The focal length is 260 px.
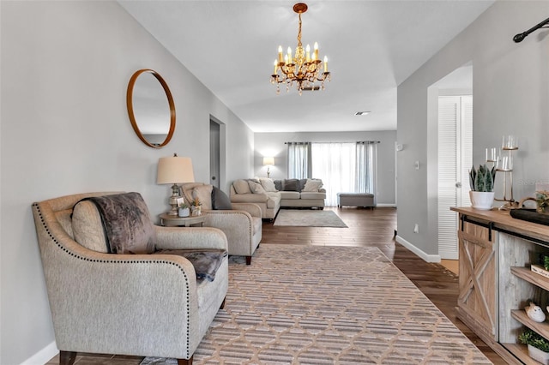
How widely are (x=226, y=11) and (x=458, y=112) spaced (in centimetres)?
299

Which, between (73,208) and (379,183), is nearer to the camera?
(73,208)

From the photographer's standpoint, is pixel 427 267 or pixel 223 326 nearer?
pixel 223 326

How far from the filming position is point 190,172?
271 cm

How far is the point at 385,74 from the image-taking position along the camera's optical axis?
369 cm

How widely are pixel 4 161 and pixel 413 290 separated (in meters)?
3.08

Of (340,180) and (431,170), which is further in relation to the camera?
(340,180)

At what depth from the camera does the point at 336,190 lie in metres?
8.80

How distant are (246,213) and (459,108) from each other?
117 inches

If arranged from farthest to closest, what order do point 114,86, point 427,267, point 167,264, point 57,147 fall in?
point 427,267 → point 114,86 → point 57,147 → point 167,264

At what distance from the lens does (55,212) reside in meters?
1.51

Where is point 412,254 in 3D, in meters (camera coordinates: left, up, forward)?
(-1.87, -0.98, 3.51)

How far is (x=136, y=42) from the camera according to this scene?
241 centimetres

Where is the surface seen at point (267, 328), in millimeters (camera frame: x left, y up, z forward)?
(52, -1034, 1827)

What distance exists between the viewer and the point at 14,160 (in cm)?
135

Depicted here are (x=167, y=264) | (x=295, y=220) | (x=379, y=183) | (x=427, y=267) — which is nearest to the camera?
(x=167, y=264)

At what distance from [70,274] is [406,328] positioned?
2134 mm

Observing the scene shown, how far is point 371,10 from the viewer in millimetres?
2240

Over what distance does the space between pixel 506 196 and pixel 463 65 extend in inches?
54.6

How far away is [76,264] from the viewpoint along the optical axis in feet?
4.50

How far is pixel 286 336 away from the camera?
174 centimetres

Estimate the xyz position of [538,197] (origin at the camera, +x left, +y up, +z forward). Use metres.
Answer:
(-1.50, -0.09, 1.47)

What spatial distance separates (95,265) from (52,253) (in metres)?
0.25
